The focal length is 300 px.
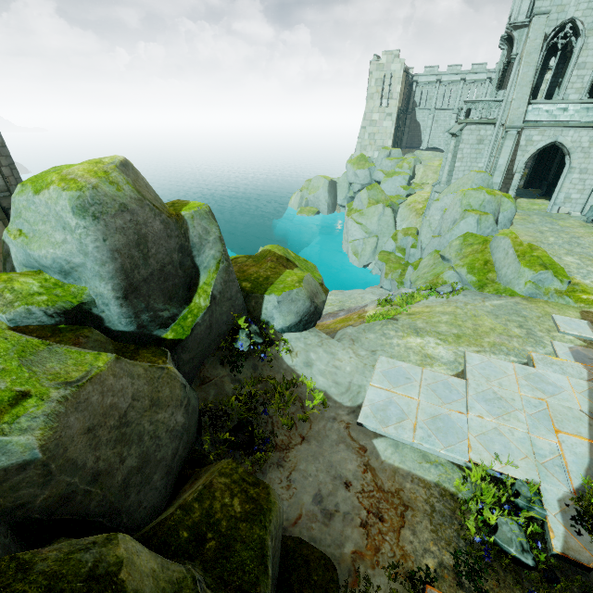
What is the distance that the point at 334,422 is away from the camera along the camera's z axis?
21.7 ft

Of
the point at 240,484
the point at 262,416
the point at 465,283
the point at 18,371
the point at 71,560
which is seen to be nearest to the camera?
the point at 71,560

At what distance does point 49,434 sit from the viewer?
275cm

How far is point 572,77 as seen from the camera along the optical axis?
19625 millimetres

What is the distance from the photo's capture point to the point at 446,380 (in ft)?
24.7

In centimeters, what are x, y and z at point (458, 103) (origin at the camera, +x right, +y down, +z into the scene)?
(2733, -3266, 5012)

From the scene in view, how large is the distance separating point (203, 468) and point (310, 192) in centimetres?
5016

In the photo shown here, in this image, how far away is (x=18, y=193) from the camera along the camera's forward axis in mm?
4926

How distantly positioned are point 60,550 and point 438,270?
1710cm

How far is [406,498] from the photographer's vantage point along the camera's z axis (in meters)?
5.30

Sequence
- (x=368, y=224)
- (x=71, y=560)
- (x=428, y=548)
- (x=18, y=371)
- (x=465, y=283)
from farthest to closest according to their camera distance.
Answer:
(x=368, y=224), (x=465, y=283), (x=428, y=548), (x=18, y=371), (x=71, y=560)

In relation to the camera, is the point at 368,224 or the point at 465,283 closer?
the point at 465,283

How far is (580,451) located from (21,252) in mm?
10868

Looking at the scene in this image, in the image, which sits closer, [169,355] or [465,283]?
[169,355]

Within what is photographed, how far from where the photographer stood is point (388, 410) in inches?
267

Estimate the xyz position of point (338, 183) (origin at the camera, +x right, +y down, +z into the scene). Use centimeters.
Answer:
(712, -1902, 5009)

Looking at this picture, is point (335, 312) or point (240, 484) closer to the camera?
point (240, 484)

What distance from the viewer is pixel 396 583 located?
4336 mm

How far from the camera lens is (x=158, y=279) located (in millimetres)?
5668

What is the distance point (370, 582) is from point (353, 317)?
399 inches

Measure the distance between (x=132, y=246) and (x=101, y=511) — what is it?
12.7 feet

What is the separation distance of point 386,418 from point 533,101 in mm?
26078

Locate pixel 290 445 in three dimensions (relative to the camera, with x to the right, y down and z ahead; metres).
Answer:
(-0.12, 3.07, 6.12)
